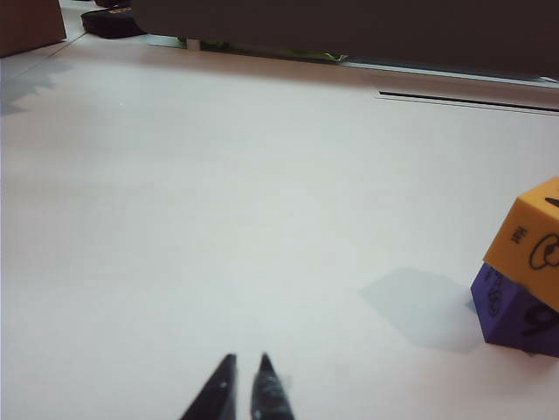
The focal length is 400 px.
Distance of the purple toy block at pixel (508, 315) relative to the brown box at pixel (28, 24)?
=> 28.1 inches.
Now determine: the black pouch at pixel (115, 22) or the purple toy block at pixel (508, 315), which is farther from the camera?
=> The black pouch.
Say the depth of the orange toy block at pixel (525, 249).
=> 9.1 inches.
